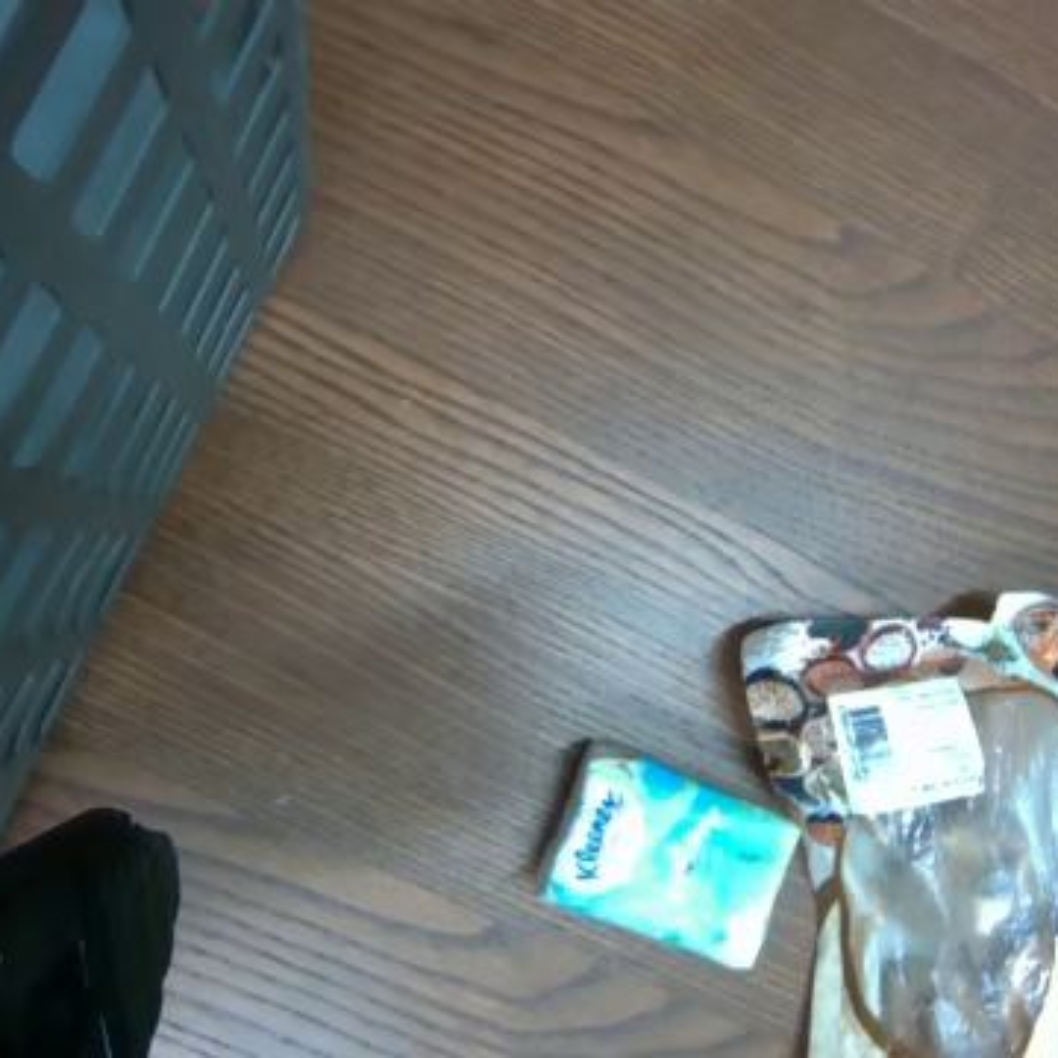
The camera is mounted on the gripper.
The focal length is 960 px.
Does the glossy teal tissue pack @ 668,853 fit in 10 centimetres of space side to side? Write 1 for yes and 0 for no.
1
how long is the thing, the glossy teal tissue pack @ 668,853
A rough figure will do. Don't use digits.
Seven centimetres.
What's the depth to the glossy teal tissue pack @ 668,853? A rough figure will do. Don't use digits.
Thirty-one centimetres.
